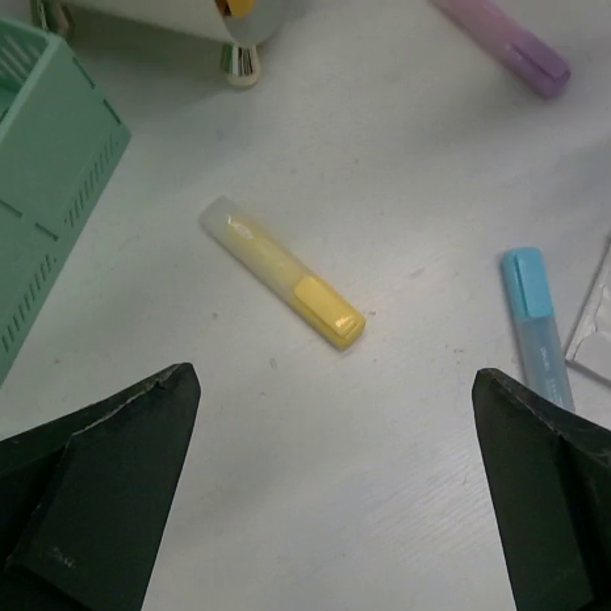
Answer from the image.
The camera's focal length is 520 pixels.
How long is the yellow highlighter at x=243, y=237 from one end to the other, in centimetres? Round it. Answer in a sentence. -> The longest measurement of the yellow highlighter at x=243, y=237 is around 12 centimetres.
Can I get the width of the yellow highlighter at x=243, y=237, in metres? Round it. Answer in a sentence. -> The width across the yellow highlighter at x=243, y=237 works out to 0.02 metres.
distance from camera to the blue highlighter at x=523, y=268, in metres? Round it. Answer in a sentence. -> The blue highlighter at x=523, y=268 lies at roughly 0.31 metres from the camera.
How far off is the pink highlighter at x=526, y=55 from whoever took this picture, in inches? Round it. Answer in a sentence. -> From the viewpoint of this photo, the pink highlighter at x=526, y=55 is 13 inches away.
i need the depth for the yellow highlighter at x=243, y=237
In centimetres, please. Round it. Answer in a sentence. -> The yellow highlighter at x=243, y=237 appears at a camera distance of 31 centimetres.
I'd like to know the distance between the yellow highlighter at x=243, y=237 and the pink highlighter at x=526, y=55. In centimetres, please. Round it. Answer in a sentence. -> The 3D distance between the yellow highlighter at x=243, y=237 and the pink highlighter at x=526, y=55 comes to 22 centimetres.
